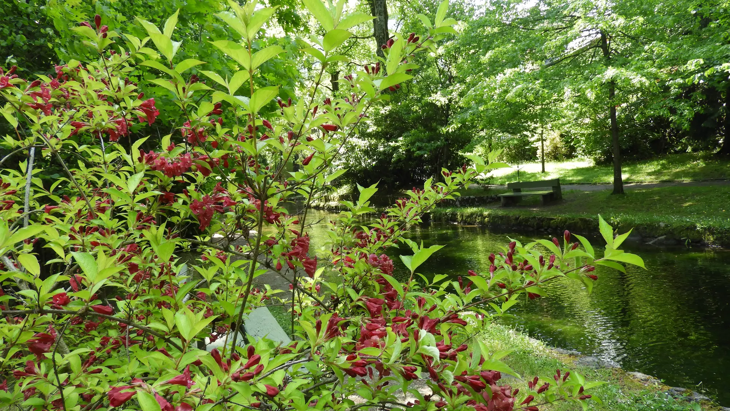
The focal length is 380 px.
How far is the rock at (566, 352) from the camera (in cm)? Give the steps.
Edge pixels: (551, 349), (581, 354)
Physical span ≈ 34.5 cm
Apparent span = √((581 - 551)² + (354 - 349)²) = 30 px
Depth = focal length · physical span / apparent span = 380 · 34.5 / 30 = 437.0 cm
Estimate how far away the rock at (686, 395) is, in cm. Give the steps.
Edge pixels: (669, 388), (711, 400)
Physical span ≈ 37.7 cm
Apparent span = √((711 - 669)² + (400 - 388)²) = 44 px
Depth = focal length · physical span / apparent span = 380 · 37.7 / 44 = 325.6 cm
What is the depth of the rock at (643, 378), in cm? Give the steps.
Edge pixels: (626, 372), (658, 383)
Physical span ≈ 32.6 cm
Apparent span = √((658 - 626)² + (383 - 372)²) = 34 px
Depth = focal length · physical span / apparent span = 380 · 32.6 / 34 = 364.4 cm
